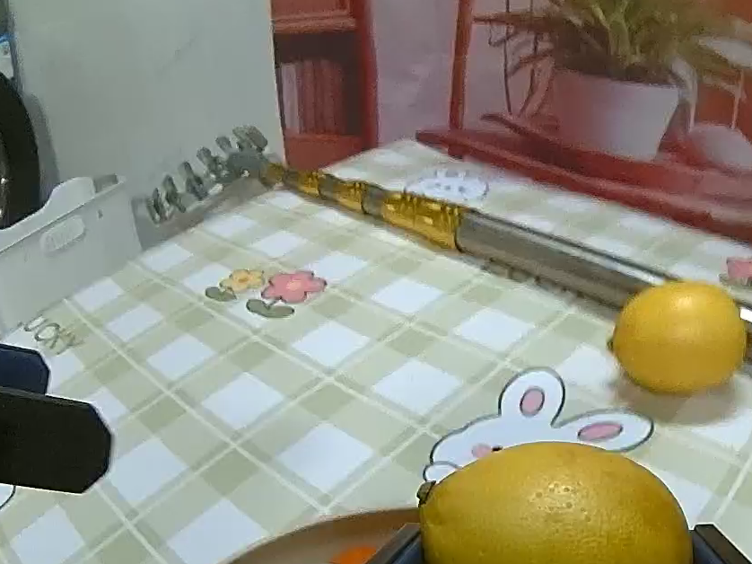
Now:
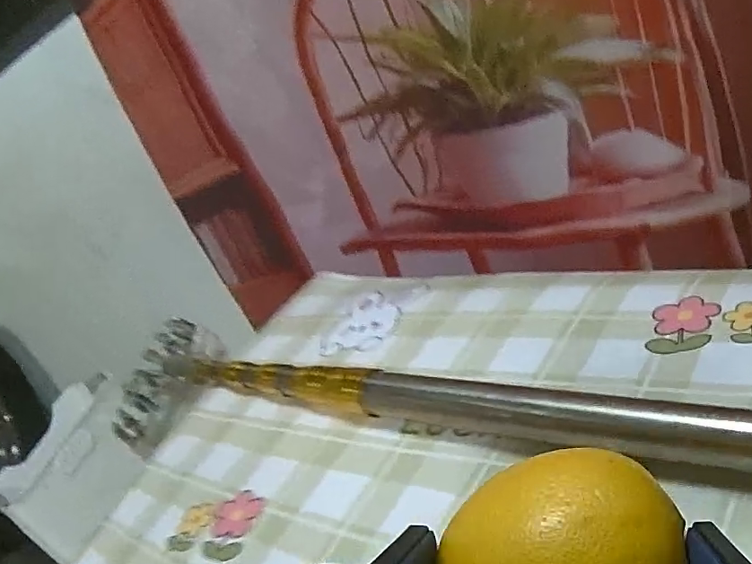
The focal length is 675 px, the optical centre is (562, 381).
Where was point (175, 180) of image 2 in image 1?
[285, 15]
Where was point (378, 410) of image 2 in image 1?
[465, 245]
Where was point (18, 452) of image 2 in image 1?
[2, 217]
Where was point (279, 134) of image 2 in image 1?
[411, 10]
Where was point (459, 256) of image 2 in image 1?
hidden
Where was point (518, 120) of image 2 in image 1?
[636, 82]
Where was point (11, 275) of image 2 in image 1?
[66, 51]
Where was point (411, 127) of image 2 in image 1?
[538, 50]
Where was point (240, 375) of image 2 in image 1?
[320, 183]
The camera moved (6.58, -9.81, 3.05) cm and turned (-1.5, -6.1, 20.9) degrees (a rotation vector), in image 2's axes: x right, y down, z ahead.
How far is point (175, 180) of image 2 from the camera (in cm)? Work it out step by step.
Match in image 1: (285, 15)
Lens distortion: too large to triangulate
Depth by eye ≈ 76.4 cm
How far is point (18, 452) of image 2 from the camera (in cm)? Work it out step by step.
Match in image 1: (2, 217)
Lens distortion: too large to triangulate
Depth by eye ≈ 107.4 cm
